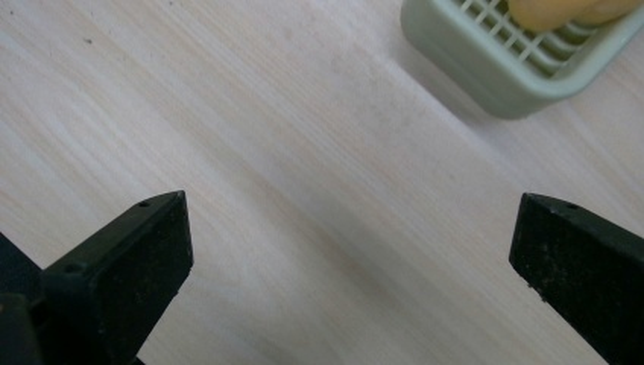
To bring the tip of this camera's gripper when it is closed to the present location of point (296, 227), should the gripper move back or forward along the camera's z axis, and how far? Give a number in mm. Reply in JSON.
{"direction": "forward", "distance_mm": 54}

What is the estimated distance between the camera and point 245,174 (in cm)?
16.8

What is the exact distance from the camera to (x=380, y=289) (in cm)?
16.6

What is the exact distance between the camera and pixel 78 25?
6.69 inches

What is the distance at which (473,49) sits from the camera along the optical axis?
141 millimetres

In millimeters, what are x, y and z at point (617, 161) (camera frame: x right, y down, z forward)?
(151, -10, 167)

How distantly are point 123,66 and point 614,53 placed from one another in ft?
0.745

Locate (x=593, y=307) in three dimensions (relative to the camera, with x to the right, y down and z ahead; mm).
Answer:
(55, 25, 66)

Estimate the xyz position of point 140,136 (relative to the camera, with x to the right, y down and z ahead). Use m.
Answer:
(-0.093, -0.024, 0.169)

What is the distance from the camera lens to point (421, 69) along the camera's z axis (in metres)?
0.169

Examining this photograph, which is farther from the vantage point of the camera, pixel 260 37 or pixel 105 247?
pixel 260 37

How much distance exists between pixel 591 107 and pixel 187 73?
0.682 ft

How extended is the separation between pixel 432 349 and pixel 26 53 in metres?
0.256

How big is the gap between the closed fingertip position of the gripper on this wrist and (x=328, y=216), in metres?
0.056

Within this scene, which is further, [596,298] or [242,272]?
[242,272]

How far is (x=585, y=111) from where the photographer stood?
0.168 meters

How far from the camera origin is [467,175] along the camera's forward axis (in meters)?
0.167

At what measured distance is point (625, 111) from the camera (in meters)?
0.168

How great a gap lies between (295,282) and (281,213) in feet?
0.115

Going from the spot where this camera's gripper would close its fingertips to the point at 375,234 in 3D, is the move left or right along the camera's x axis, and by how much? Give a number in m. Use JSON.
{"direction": "right", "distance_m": 0.019}

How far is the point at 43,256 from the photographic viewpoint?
0.167m

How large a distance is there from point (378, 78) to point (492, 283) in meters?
0.119

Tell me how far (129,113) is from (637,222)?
0.866 ft

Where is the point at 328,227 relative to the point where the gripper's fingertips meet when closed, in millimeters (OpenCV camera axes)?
(-5, 16, 54)
